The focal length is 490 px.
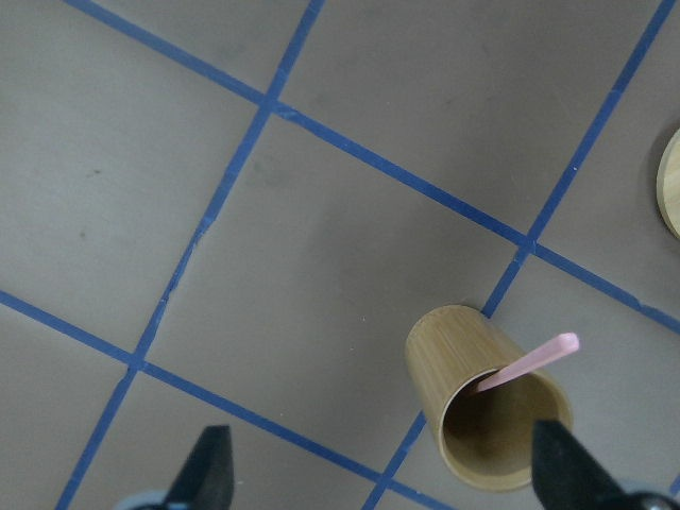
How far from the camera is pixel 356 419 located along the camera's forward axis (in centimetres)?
42.8

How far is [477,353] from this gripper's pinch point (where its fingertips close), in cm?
16.7

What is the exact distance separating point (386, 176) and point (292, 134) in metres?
0.081

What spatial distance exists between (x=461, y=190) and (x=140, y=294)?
0.899 ft

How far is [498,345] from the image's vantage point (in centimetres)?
32.0

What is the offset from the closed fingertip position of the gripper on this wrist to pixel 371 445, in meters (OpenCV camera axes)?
(0.014, 0.109, 0.272)

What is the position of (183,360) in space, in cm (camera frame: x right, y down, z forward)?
(-13.3, 8.9, 41.5)

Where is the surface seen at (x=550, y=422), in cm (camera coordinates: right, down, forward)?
(5.9, 4.8, 14.1)

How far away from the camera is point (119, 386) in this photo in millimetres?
417

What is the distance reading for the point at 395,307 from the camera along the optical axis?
0.412 meters

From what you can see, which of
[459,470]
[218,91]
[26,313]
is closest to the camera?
[459,470]

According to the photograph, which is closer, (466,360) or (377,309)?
(466,360)

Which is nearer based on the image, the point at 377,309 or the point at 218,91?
the point at 218,91

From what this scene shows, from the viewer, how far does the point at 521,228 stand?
0.403 metres

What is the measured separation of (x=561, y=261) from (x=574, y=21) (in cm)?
18.7

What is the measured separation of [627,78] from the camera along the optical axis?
1.262ft

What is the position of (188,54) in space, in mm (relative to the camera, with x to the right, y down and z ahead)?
(-116, -152, 375)

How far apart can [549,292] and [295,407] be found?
0.235m

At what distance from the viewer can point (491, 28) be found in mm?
377

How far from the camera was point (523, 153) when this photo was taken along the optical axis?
0.393 meters

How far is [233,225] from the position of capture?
397mm

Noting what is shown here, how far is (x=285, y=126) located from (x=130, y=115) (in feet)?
0.392

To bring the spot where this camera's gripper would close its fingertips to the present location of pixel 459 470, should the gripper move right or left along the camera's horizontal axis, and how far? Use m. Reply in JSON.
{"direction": "right", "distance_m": 0.059}

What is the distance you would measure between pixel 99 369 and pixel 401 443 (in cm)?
26.5

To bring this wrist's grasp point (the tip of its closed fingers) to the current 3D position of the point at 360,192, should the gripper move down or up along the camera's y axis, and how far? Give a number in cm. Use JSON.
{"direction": "up", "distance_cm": 10.7}

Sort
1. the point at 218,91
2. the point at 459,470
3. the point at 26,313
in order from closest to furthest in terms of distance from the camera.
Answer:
the point at 459,470 < the point at 218,91 < the point at 26,313
